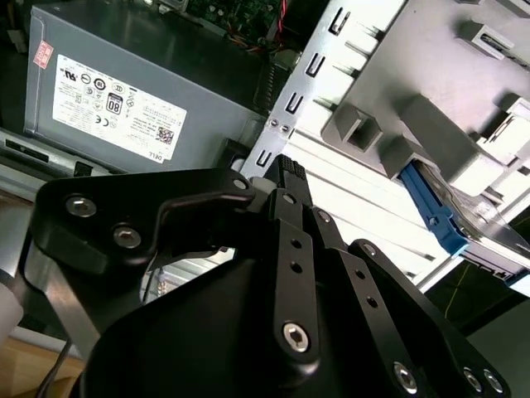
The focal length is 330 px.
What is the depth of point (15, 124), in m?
0.216
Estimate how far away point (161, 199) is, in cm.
8.9
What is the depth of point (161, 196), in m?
0.089
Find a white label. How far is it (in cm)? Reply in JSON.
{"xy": [96, 104], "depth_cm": 19.8}
